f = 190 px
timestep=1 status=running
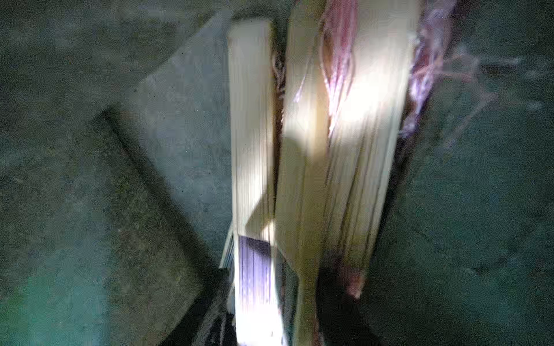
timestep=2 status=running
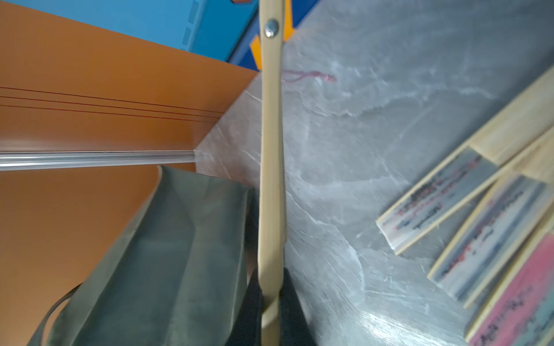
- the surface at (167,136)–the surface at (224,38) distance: 45.2 centimeters.
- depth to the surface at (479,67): 15.3 centimeters.
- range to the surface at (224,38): 33.0 centimeters.
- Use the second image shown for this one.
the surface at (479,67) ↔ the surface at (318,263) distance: 27.4 centimeters.
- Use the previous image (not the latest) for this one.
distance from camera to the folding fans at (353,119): 7.0 centimeters.
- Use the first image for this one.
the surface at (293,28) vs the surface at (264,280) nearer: The surface at (293,28).
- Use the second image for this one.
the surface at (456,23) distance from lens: 16.2 centimeters.
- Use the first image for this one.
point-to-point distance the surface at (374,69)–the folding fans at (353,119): 1.6 centimeters.
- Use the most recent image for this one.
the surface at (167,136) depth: 66.9 centimeters.
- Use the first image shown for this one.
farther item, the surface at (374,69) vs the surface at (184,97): The surface at (184,97).
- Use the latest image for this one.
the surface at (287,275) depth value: 8.8 centimeters.
